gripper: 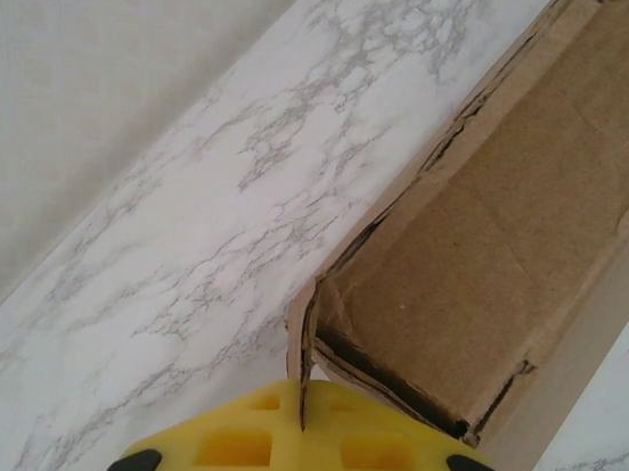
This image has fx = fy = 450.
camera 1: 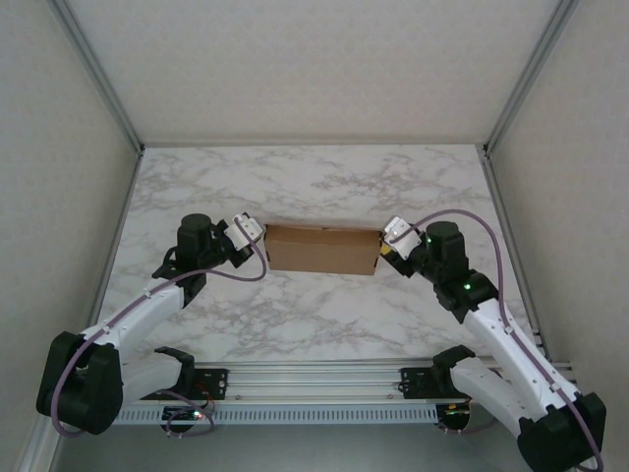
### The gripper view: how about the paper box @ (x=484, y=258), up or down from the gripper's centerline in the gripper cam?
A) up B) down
A) up

